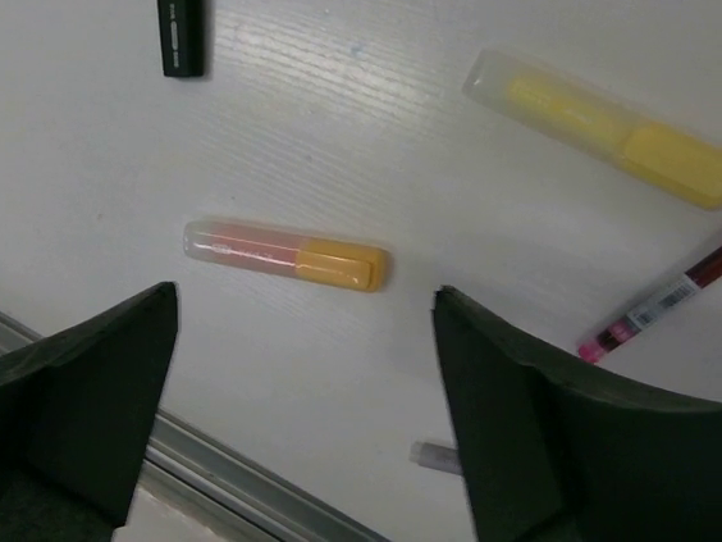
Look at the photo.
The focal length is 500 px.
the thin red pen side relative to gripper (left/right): right
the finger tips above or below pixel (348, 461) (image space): above
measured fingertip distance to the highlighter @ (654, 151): 6.3 in
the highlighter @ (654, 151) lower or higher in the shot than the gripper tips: higher
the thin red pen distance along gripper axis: 1.2 in
